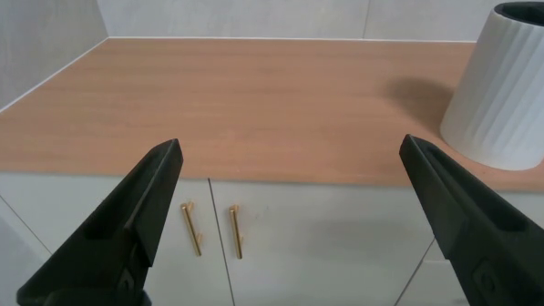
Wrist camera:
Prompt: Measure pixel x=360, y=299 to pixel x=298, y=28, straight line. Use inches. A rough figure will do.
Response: Roughly 31 inches in a straight line.

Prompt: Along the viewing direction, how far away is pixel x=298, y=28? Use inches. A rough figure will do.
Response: It's 36 inches away.

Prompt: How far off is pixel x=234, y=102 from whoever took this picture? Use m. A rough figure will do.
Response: Estimated at 0.60 meters.

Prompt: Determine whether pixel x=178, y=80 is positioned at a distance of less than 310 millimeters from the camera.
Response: no

